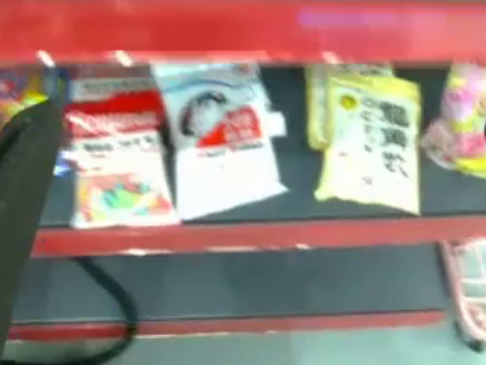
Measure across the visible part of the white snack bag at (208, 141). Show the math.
Physical size ≈ 11.7 cm
Edges: (175, 147), (266, 132)
Apparent size = √((266 - 175)² + (147 - 132)²) = 92 px
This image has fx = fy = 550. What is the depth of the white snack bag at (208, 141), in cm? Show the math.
Depth = focal length × physical size / apparent size = 550 × 11.7 / 92 = 69.9 cm
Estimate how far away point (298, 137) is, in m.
0.745
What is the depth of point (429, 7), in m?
0.327
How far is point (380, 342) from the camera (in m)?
1.125
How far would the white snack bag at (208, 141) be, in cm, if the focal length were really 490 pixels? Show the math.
Depth = focal length × physical size / apparent size = 490 × 11.7 / 92 = 62.3 cm
